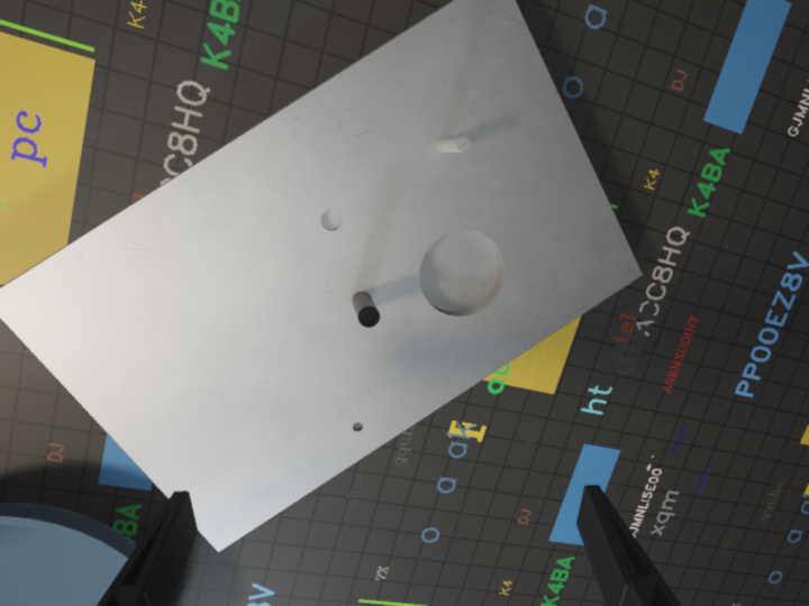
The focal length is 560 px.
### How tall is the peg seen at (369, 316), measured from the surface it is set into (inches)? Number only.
0.9

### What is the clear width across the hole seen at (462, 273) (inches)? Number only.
1.4

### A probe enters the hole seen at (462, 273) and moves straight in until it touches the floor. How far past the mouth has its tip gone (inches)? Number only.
0.3

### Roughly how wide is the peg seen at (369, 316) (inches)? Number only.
0.3

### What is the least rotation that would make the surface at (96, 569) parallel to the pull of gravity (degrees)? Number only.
90

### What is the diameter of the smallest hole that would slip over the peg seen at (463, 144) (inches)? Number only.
0.2

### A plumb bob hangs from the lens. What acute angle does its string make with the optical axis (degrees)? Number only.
18

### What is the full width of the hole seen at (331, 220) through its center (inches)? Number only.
0.3

